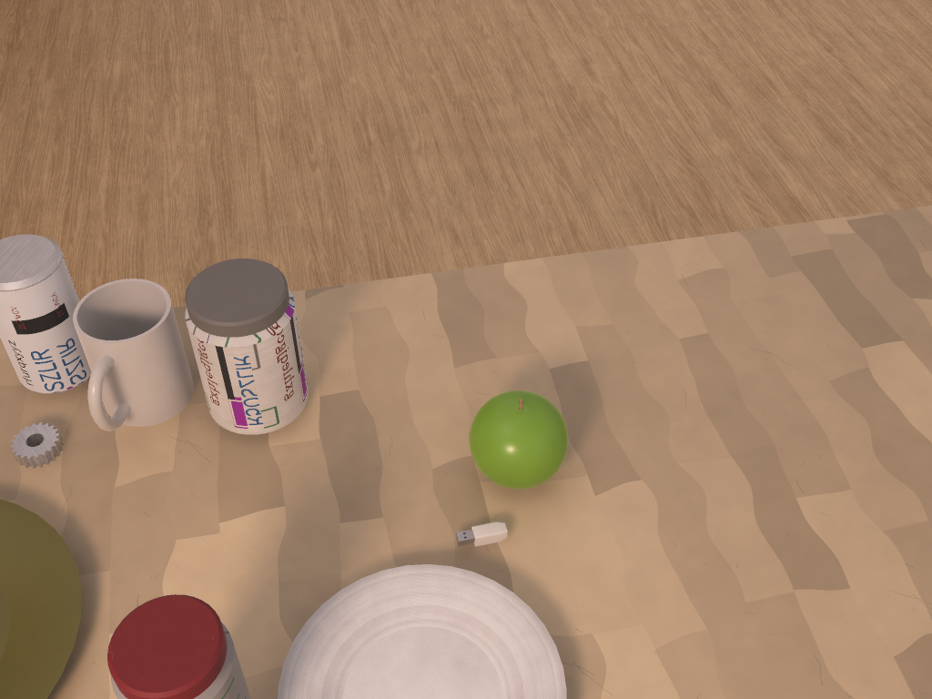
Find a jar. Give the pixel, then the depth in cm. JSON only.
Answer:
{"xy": [247, 345], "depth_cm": 73.0}

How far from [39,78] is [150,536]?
242.1 centimetres

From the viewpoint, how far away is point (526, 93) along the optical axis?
2739mm

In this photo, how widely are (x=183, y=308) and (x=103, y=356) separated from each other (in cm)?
16.4

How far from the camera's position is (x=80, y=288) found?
2.17 meters

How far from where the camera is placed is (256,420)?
0.79m

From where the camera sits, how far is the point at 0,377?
0.85 m

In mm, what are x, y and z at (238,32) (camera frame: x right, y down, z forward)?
(-671, -937, 2973)

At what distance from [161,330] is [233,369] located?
0.07 m

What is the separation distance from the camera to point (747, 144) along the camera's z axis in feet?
8.43

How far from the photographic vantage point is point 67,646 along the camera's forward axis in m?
0.66

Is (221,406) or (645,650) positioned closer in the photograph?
(645,650)

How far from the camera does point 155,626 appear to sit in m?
0.53

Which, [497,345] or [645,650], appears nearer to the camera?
[645,650]

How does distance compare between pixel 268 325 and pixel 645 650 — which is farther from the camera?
pixel 268 325

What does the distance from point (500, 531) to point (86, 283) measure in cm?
170.3

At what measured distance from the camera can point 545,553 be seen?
0.73m

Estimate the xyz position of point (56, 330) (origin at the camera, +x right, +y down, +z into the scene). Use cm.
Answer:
(-32.2, -1.5, 79.2)

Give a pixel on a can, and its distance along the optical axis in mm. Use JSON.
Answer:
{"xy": [40, 315], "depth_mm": 774}
